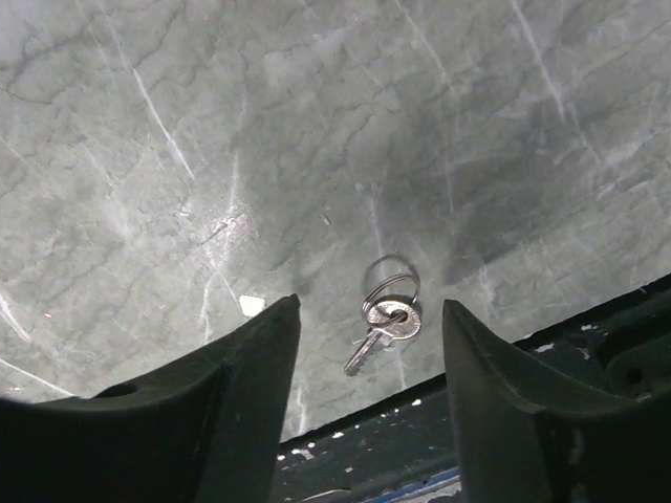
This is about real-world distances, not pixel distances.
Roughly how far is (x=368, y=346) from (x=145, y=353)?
83 millimetres

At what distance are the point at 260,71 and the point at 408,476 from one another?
203 mm

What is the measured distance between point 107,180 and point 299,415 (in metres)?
0.122

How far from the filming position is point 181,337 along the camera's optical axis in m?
0.172

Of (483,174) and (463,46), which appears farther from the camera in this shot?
(483,174)

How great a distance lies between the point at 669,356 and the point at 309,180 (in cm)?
15.6

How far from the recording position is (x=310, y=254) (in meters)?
0.150

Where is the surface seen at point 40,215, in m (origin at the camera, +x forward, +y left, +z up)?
(0.143, 0.086, 0.011)

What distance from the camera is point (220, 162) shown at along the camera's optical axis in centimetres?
13.2

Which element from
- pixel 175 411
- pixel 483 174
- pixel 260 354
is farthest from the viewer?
pixel 483 174

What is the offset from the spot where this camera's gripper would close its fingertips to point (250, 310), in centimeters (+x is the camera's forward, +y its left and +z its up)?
(1.6, 4.1, -0.3)

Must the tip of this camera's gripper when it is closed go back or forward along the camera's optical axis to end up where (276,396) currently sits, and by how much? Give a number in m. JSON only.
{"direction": "back", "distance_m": 0.035}

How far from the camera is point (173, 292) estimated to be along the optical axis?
0.160 m

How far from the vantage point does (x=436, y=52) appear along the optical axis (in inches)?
4.45

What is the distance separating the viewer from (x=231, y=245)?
0.487ft

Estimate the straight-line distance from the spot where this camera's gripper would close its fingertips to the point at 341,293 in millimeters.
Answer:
14

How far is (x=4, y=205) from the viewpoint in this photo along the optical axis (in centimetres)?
14.2

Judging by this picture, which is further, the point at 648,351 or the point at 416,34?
the point at 648,351

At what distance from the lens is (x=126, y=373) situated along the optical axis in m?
0.184

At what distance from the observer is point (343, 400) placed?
19.4 cm

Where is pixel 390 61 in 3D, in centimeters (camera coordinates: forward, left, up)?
(11.5, -1.4, 4.8)

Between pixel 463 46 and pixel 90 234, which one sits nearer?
pixel 463 46

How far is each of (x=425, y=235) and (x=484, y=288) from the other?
3.3 centimetres

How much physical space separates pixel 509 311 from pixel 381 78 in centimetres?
9.8

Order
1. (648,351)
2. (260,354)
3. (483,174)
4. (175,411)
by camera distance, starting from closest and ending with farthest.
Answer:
(175,411) → (260,354) → (483,174) → (648,351)

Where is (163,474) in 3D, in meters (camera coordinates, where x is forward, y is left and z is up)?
(0.061, 0.022, -0.029)

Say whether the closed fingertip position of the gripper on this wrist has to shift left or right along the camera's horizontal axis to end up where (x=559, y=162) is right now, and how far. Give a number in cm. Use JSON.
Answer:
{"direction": "right", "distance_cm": 5.6}
